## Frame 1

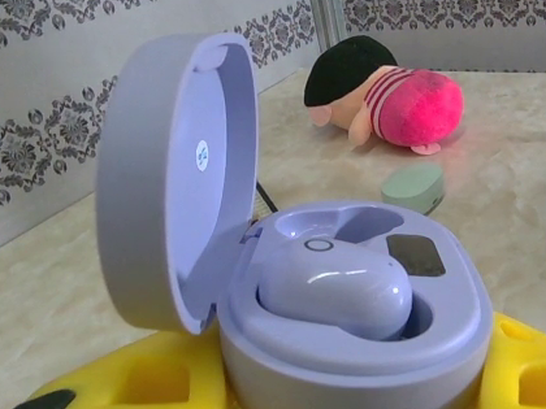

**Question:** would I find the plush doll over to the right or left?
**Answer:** right

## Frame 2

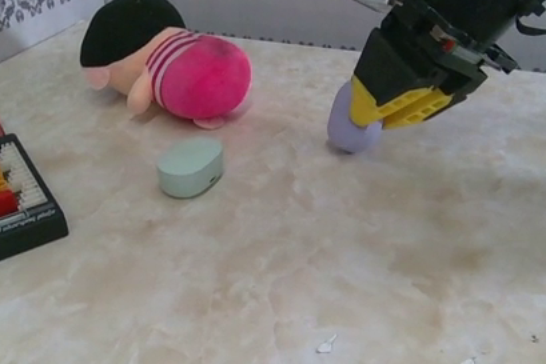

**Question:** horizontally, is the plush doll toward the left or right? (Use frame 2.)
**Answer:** left

